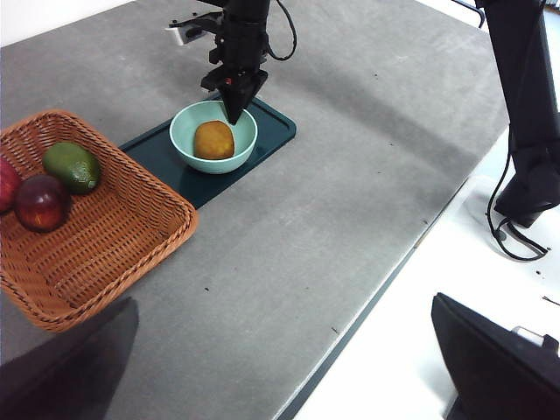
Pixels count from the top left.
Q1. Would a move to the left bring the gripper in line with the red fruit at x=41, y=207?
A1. yes

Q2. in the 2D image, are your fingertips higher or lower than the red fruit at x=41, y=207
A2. lower

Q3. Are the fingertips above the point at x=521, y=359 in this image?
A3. yes

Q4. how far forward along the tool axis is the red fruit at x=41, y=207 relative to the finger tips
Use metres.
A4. 0.323 m

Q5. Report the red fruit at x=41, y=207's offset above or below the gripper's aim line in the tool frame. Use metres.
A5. down 0.086 m

